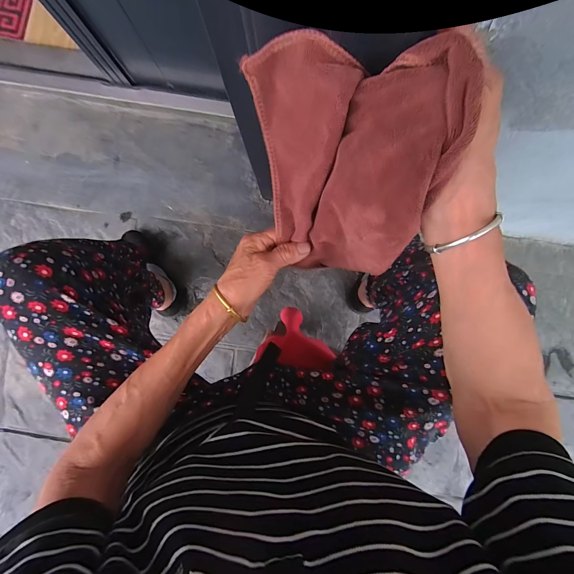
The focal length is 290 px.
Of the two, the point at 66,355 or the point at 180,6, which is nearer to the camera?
the point at 66,355

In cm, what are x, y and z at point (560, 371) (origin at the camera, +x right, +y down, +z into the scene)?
(68.9, 21.3, 74.2)

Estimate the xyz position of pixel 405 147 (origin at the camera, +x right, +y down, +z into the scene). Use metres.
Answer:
(0.085, -0.101, 0.212)

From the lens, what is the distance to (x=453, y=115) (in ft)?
0.647

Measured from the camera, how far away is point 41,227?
779 mm

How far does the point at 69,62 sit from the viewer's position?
723mm

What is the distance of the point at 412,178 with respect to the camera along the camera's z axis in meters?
0.215

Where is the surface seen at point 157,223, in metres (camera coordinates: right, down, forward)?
(-0.335, -0.165, 0.760)

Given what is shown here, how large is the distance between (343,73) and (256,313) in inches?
23.40

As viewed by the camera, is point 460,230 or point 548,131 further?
point 548,131

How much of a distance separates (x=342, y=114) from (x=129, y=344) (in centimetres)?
33.6

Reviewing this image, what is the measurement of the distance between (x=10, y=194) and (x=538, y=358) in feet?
3.604

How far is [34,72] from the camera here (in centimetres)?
72.4

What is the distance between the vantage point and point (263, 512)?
0.708ft

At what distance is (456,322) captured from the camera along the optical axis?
0.264 metres

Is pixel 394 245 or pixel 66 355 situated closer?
pixel 394 245

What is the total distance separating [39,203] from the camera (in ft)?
2.493

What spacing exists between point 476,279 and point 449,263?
0.93 inches

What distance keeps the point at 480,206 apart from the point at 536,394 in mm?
165

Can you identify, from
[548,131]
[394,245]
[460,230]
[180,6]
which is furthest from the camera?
[180,6]

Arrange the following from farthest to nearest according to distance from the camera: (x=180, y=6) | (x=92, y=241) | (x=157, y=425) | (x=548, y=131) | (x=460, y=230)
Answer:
(x=180, y=6), (x=92, y=241), (x=548, y=131), (x=157, y=425), (x=460, y=230)

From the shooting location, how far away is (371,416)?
34.1cm

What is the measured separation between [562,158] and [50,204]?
3.407ft
